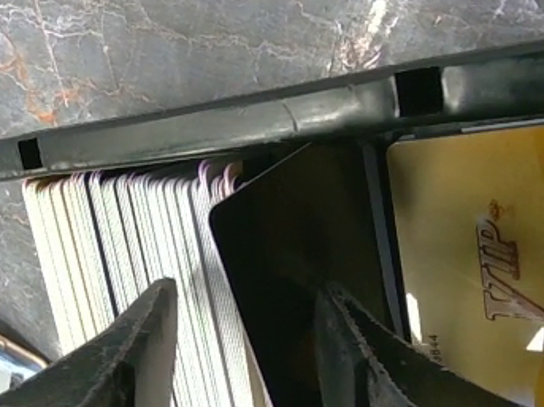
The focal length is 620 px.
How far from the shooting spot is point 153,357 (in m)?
0.107

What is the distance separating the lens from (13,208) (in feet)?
0.883

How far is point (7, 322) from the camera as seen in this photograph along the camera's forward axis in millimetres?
292

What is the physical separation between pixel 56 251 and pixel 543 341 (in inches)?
5.36

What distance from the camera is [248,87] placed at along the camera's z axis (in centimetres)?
19.9

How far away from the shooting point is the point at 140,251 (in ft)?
0.530

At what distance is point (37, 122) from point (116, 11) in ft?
0.204

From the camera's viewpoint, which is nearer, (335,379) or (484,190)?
(335,379)

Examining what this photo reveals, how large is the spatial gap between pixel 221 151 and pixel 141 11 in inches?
4.61

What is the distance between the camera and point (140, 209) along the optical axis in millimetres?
158

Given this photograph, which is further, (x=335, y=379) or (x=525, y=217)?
(x=525, y=217)

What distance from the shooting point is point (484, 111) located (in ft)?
0.295

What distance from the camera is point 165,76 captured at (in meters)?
0.214

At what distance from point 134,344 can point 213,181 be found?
5.5 cm

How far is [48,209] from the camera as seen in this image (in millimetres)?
176

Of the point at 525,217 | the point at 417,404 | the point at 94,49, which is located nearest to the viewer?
the point at 417,404

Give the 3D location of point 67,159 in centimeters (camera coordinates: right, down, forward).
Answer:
(-4.5, -1.0, 13.4)

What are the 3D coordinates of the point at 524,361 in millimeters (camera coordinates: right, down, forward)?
(67, 42, 167)

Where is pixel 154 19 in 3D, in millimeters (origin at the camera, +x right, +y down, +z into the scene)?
(-40, -62, 211)

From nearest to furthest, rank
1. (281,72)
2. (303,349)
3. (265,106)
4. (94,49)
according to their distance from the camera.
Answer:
1. (265,106)
2. (303,349)
3. (281,72)
4. (94,49)

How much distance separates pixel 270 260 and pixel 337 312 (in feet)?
0.056

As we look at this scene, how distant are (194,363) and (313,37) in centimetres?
10.0

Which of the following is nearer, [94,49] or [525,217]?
[525,217]
